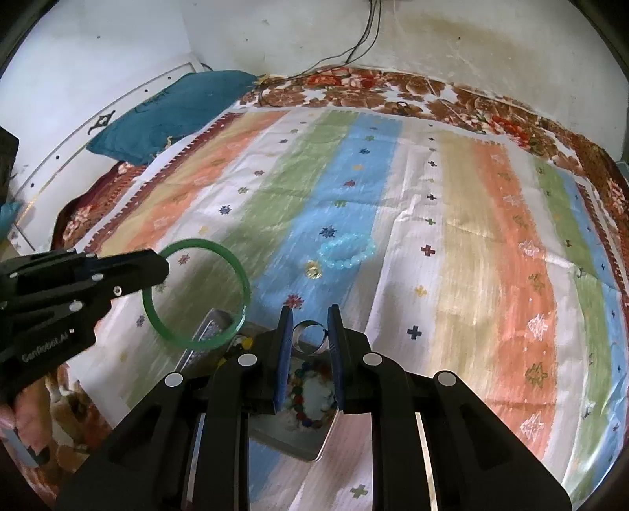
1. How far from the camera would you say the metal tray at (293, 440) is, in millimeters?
182 millimeters
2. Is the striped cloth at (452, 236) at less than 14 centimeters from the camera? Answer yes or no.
No
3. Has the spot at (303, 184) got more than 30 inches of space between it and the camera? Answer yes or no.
No
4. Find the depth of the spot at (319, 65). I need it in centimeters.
74.6 centimeters
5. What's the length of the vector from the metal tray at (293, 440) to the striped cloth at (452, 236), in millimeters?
322 millimeters
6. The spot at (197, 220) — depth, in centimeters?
38.2 centimeters
